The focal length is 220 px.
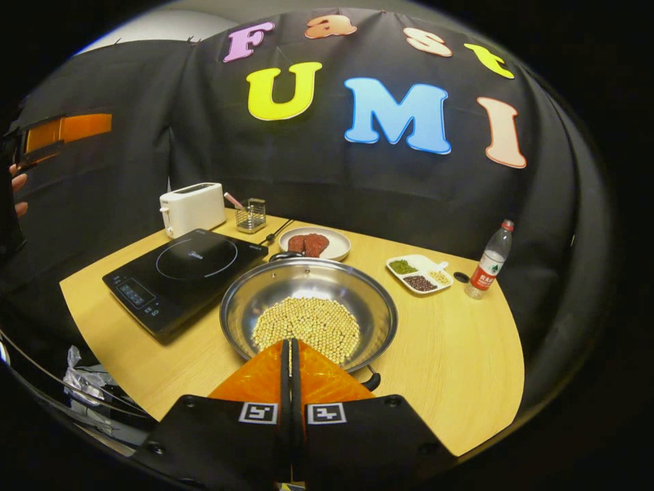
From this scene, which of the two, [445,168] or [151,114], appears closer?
[445,168]

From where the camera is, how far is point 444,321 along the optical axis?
390mm

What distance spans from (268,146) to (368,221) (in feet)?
1.65

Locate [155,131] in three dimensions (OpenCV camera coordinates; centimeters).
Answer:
(-87.5, -72.1, 74.6)

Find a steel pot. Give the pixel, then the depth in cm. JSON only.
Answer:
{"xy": [308, 307], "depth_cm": 38.2}

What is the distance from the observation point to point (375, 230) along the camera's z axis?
2.560 ft

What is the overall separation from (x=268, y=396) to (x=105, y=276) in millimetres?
506

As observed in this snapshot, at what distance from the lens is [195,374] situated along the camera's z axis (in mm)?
218

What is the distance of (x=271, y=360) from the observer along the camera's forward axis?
0.11m

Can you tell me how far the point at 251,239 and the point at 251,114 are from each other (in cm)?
58.8

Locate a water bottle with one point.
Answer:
[488,262]

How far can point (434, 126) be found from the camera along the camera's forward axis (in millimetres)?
557

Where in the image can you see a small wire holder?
(251, 215)

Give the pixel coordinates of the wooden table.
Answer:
[454, 382]

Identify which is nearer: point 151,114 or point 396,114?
point 396,114

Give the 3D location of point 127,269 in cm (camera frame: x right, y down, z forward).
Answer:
(-43.4, 5.9, 32.9)

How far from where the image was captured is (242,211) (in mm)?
667

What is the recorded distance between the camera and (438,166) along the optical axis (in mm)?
613

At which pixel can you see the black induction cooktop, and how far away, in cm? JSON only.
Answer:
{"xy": [187, 273], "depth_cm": 36.6}

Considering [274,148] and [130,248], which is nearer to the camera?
[130,248]

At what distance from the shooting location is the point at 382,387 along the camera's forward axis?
0.821ft

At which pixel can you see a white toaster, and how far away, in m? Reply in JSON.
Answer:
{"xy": [192, 208], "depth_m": 0.569}

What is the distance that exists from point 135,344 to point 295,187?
0.76m
